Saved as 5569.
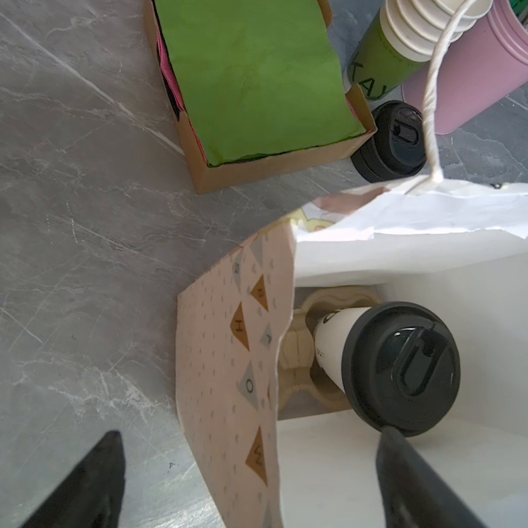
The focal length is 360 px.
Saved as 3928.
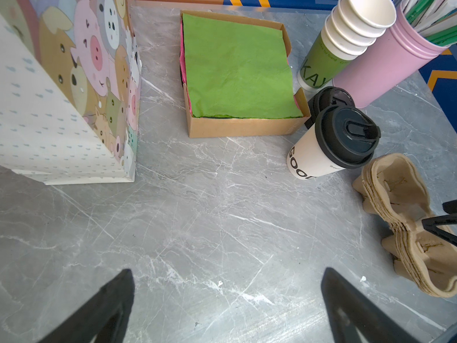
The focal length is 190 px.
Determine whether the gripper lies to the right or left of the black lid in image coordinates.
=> left
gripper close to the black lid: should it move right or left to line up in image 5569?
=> right
